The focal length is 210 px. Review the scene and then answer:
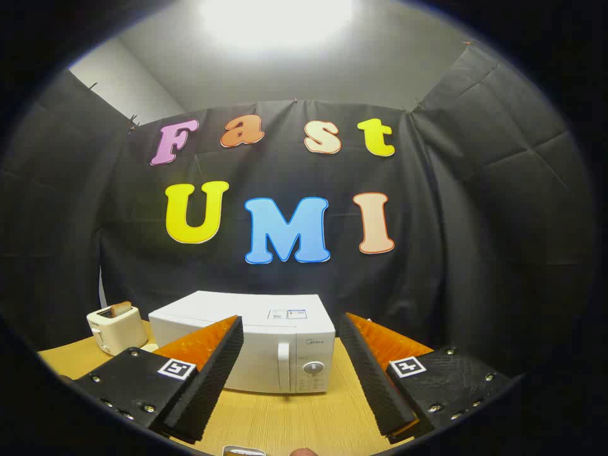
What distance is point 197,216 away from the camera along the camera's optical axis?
0.796 meters

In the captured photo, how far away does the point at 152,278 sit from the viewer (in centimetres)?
72.0

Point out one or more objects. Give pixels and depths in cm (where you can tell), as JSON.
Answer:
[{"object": "black cloth wall", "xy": [478, 266]}, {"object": "microwave", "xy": [263, 354], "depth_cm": 30.7}, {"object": "toaster", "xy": [116, 329]}]

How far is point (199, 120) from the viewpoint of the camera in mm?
908

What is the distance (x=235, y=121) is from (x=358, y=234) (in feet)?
2.905

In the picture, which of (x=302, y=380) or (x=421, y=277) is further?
(x=421, y=277)

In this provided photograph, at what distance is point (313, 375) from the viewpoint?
1.016ft

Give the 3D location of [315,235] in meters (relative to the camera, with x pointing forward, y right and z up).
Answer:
(0.811, 0.046, -0.032)

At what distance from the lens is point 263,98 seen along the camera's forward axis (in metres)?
1.841

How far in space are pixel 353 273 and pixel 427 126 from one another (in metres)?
0.933

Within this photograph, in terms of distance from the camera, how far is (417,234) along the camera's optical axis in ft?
2.594

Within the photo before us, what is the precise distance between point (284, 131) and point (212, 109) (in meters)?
0.500

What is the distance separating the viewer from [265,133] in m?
0.895

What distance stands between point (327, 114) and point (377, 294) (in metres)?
1.028

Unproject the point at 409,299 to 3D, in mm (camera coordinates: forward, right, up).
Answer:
(735, 442, -332)

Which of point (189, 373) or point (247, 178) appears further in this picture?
point (247, 178)

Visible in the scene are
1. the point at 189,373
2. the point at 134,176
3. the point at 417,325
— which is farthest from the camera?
the point at 134,176

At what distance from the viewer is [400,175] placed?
87.5 cm
